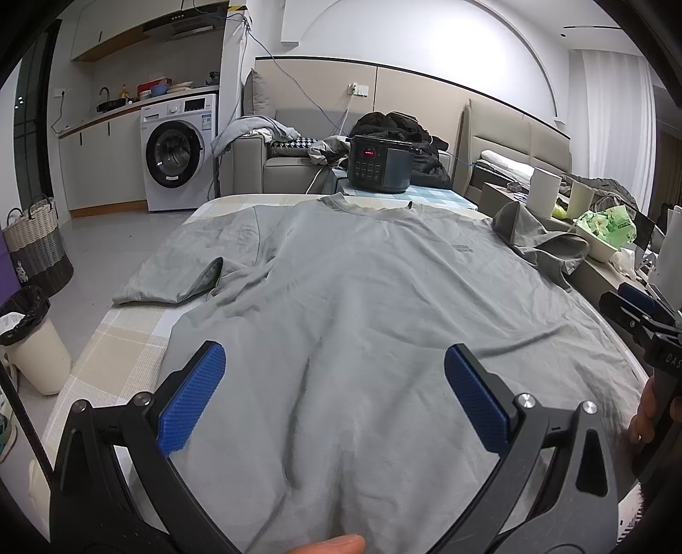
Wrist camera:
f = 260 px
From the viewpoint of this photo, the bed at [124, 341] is 20.8 cm away.
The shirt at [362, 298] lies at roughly 29.9 cm from the camera.
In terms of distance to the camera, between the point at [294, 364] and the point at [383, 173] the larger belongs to the point at [383, 173].
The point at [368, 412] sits 17.9 cm from the camera.
